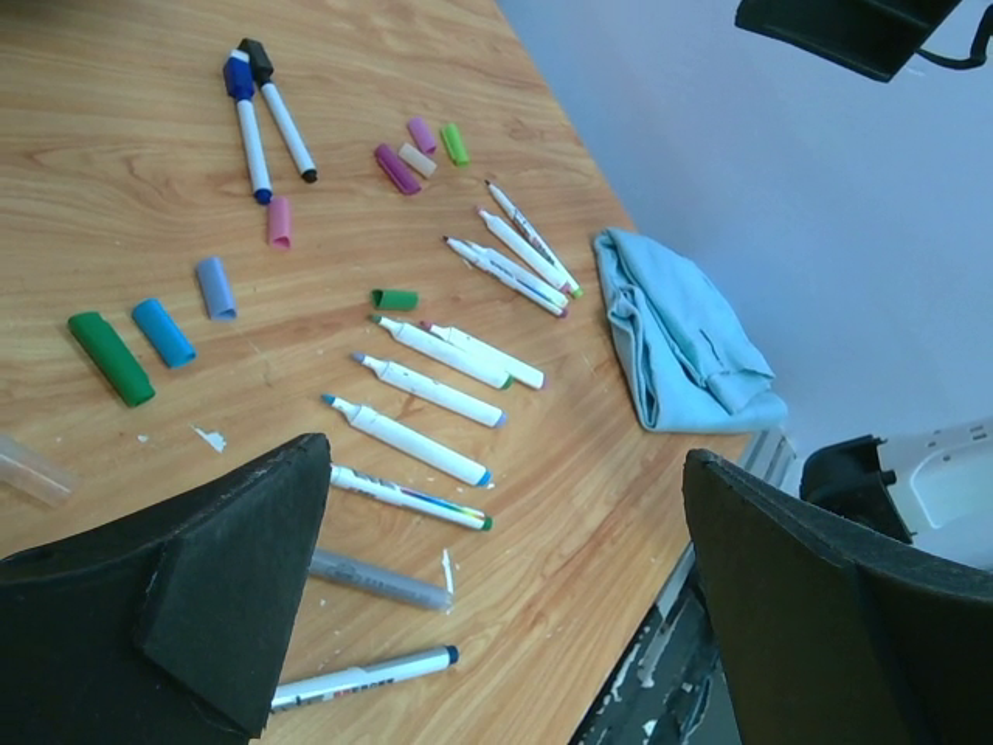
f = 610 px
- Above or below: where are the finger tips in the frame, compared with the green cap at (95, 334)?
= Below.
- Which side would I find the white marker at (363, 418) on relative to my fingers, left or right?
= left
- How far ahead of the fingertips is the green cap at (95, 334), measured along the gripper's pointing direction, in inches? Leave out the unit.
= 3.2
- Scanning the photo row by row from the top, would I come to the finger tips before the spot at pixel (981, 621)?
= Yes.
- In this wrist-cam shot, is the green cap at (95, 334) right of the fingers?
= No.
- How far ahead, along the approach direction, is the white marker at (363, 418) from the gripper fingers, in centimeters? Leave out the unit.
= 10.5
